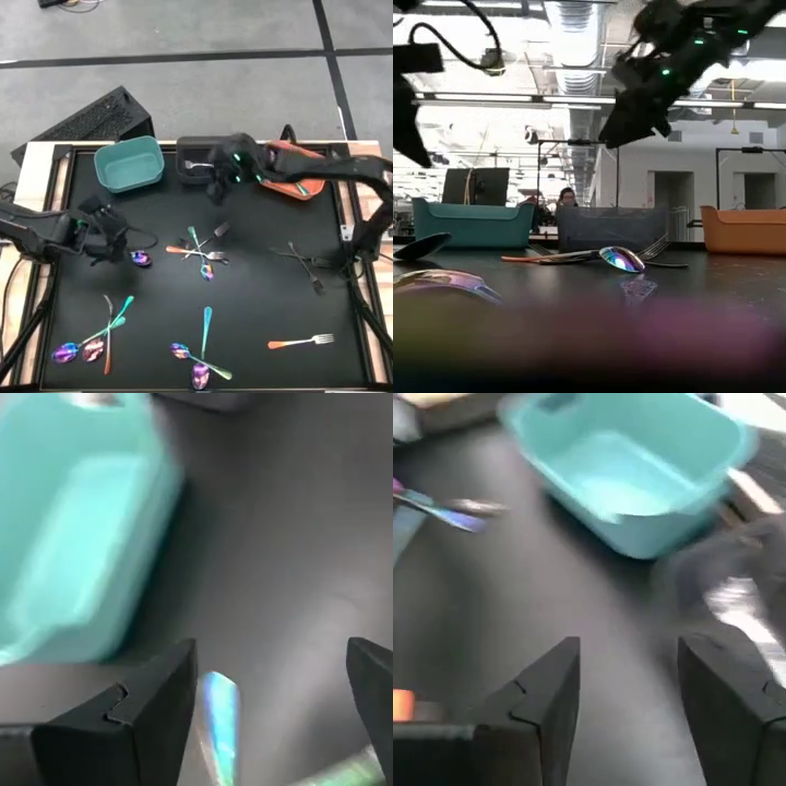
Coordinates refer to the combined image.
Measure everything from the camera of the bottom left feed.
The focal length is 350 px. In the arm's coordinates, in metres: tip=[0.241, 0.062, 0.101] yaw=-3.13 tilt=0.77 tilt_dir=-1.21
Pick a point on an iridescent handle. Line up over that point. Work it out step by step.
Iridescent handle: pixel (219, 720)
Spot straight below the gripper: (317, 688)
Error right in the picture ≈ -0.062 m
Error up in the picture ≈ -0.017 m
Picture right, in the arm's axes = (cos(yaw), sin(yaw)) = (cos(-3.13), sin(-3.13)) = (-1.000, -0.012)
Picture up, in the arm's axes = (-sin(yaw), cos(yaw)) = (0.012, -1.000)
Move = error right · picture right + error up · picture up = -0.062 · (-1.000, -0.012) + (-0.017) · (0.012, -1.000) = (0.062, 0.018) m
Goal = tip + move = (0.241, 0.062) + (0.062, 0.018) = (0.303, 0.080) m
Length of the move = √(0.062² + 0.018²) = 0.065 m
Lined up already (within 0.02 m)? 0.065 ≥ 0.02, so no
